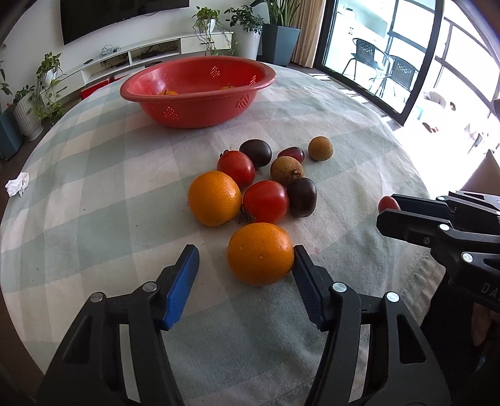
Q: What should the robot do to move the fruit @ [214, 196] to where the red bowl @ [200, 105] is? Give the distances along the camera's left/right, up/down and forward/back. Measure in meters. No need to be exact. Use signs: + is right and up and forward. Answer in JSON.
A: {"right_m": -0.02, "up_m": 0.09, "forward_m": 0.04}
Q: Would a robot that picked up the orange @ [261, 248] and carried it to the red bowl @ [200, 105] need to move it farther from the camera or closer to the camera? Answer in JSON.
A: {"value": "farther"}
Q: Tell me whether the red bowl @ [200, 105] needs to go down or up in the image to reach the orange @ [261, 248]. Answer in JSON.
A: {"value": "down"}
